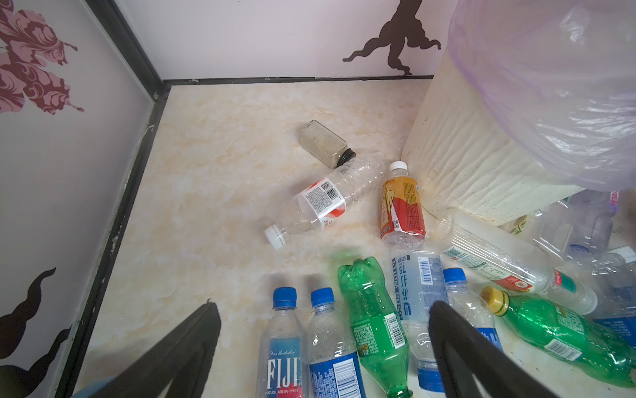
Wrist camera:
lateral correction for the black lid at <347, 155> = right
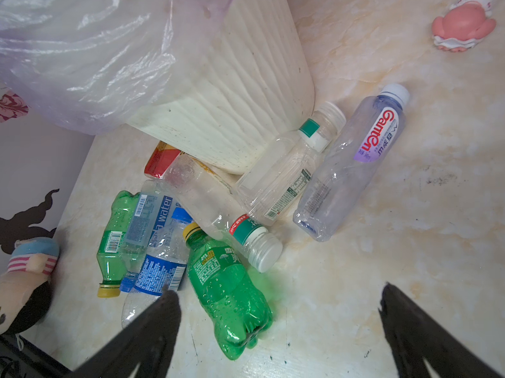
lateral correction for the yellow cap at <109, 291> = left
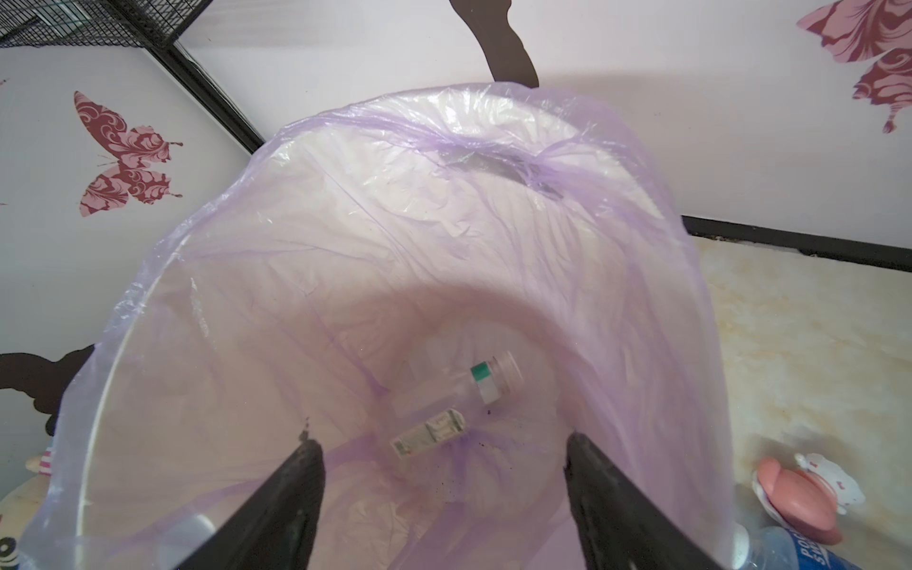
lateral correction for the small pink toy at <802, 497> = right
